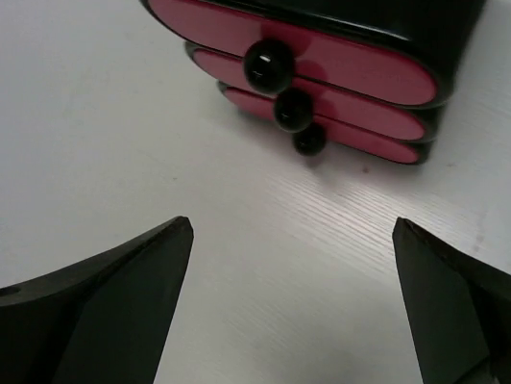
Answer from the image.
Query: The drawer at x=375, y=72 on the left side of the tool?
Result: no
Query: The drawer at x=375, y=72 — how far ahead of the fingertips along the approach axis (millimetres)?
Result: 80 mm
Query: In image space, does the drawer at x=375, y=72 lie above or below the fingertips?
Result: above
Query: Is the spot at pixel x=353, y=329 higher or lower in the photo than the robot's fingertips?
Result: lower
